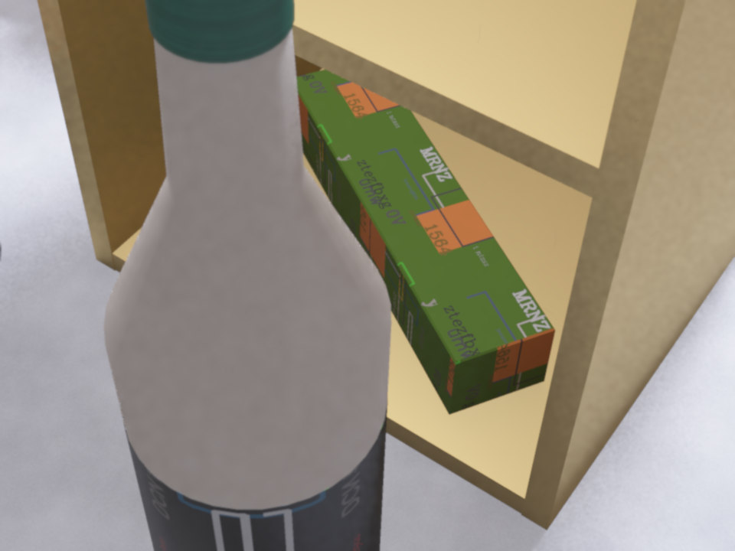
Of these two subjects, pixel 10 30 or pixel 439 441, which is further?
pixel 10 30

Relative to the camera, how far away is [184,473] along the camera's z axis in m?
0.323

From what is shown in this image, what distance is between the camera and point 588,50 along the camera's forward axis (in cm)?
38.5

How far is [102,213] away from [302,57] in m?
0.186

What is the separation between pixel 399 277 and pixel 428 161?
6.6 cm

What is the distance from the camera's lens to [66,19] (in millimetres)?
471

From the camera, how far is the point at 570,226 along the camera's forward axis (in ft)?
1.928

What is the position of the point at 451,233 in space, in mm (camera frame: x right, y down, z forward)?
(36, -18, 533)

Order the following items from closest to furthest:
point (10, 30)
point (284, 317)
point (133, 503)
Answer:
1. point (284, 317)
2. point (133, 503)
3. point (10, 30)

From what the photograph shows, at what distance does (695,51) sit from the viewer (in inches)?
13.01

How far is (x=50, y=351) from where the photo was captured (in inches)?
21.62

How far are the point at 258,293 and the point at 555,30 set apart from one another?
15.7 centimetres

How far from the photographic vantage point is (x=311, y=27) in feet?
1.279

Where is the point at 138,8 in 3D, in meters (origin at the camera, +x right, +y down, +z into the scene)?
(-0.094, -0.109, 0.504)

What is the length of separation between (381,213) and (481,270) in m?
0.053

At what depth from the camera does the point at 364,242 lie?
55.9 cm

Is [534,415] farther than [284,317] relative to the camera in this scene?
Yes

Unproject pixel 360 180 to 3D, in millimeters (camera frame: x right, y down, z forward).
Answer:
(-3, -43, 553)

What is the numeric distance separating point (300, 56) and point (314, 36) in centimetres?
1.2

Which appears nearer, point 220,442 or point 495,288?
point 220,442

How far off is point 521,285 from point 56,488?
0.685 ft

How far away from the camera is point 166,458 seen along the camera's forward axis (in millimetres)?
322

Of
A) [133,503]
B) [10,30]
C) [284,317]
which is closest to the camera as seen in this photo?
[284,317]
